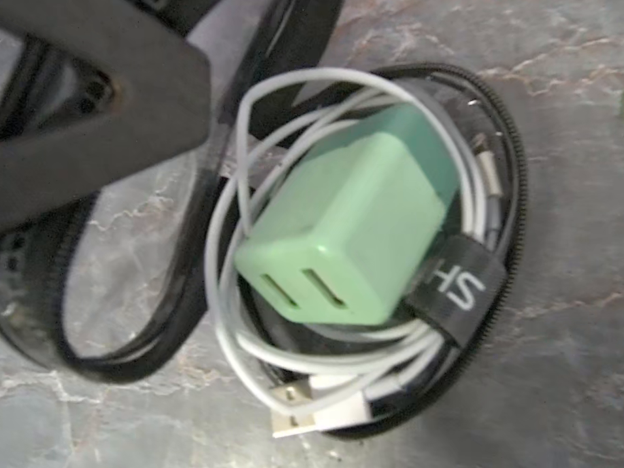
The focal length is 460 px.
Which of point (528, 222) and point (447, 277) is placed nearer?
point (447, 277)

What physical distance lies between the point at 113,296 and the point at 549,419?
0.150m

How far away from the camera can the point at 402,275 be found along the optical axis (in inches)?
3.85

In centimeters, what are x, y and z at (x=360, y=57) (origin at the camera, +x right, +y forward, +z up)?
(1.7, 15.6, 5.5)

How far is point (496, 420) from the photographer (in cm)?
12.5

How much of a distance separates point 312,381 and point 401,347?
0.93 inches

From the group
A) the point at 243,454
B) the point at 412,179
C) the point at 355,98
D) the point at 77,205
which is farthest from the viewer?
the point at 243,454

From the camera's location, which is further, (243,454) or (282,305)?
(243,454)

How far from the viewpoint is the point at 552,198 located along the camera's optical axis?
129mm

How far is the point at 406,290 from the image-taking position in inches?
4.04

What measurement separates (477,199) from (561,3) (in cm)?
7.2

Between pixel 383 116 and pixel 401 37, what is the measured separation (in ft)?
0.186

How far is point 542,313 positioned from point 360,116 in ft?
0.240

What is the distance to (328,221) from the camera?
3.60 inches

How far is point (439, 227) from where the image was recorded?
108 millimetres

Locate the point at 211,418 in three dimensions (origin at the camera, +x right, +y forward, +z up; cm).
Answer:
(-3.2, 15.3, -5.7)

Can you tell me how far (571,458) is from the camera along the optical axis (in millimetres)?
117

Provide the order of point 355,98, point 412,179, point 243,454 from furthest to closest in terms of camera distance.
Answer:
point 243,454, point 355,98, point 412,179

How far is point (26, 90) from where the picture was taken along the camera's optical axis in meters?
0.073

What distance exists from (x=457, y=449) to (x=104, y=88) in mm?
120

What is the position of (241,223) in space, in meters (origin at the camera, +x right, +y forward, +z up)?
(-0.016, 0.112, 0.002)

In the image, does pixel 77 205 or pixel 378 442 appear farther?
pixel 378 442

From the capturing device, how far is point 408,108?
110 mm
